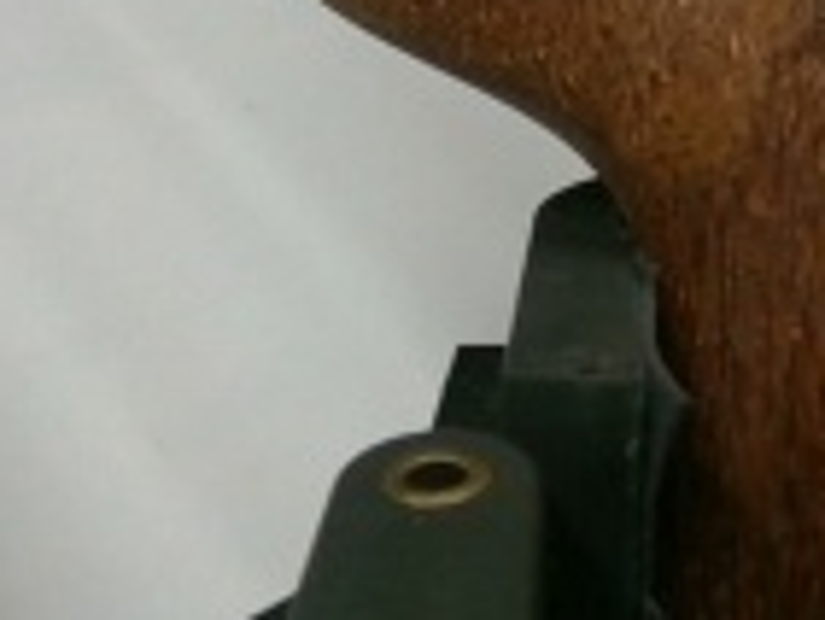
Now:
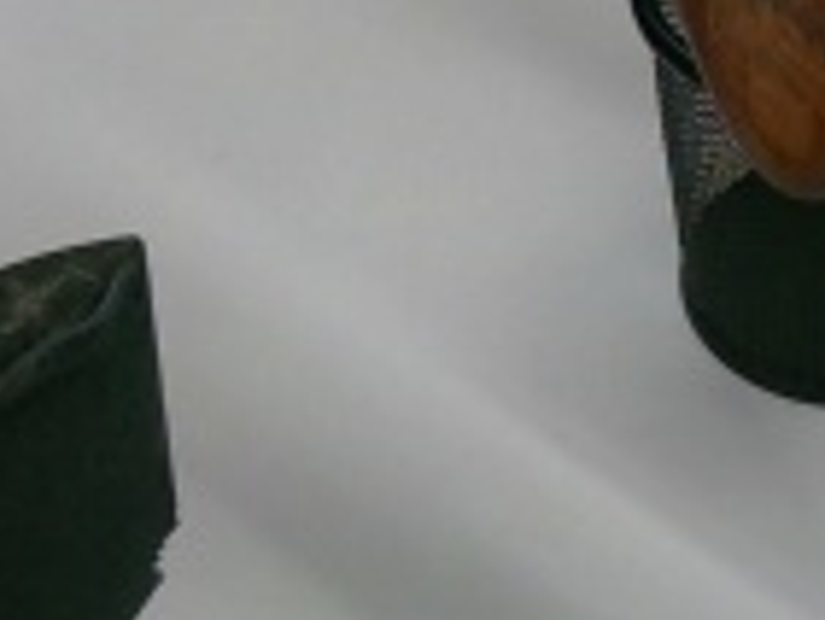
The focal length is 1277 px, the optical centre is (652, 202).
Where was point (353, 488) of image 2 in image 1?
hidden
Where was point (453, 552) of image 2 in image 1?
hidden
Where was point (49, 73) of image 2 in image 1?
out of view
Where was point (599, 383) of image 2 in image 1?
hidden
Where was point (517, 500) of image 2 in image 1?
hidden
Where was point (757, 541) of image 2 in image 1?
out of view
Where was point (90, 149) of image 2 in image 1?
[111, 60]
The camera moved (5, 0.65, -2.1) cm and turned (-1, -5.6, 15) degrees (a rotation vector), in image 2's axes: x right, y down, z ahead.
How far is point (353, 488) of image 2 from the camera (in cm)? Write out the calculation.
In image 1: hidden, so can't triangulate
Depth by eye ≈ 29.5 cm
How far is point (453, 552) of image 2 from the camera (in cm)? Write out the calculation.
In image 1: hidden, so can't triangulate
Depth by eye ≈ 28.2 cm
